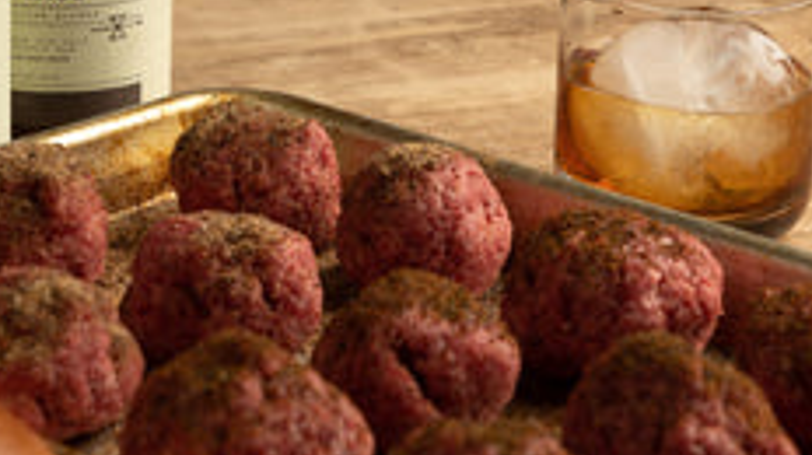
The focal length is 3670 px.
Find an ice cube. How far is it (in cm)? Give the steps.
Position in the image: (698, 64)
Endpoints: (596, 61), (792, 71)
Span in pixels = sqrt((792 - 596)**2 + (71 - 61)**2) = 196 px
True span ~ 6.1 cm
Depth = focal length * true span / span in pixels = 3670 * 6.1 / 196 = 114.2 cm
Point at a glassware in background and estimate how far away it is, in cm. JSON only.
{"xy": [691, 78], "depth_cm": 114.2}
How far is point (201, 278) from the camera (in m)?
1.02
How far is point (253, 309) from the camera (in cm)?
101.9
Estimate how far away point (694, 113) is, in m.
1.14
